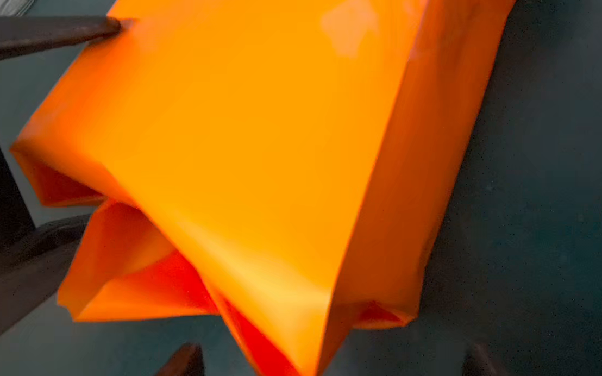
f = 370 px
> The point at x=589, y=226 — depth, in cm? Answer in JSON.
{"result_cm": 11.1}
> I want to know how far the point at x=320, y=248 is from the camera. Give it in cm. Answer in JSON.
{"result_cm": 6.6}
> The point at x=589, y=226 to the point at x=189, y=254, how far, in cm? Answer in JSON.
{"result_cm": 12.0}
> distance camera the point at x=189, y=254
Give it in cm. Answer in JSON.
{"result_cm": 8.1}
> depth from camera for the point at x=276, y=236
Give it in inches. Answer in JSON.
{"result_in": 2.7}
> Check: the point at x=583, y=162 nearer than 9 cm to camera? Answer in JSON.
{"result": false}
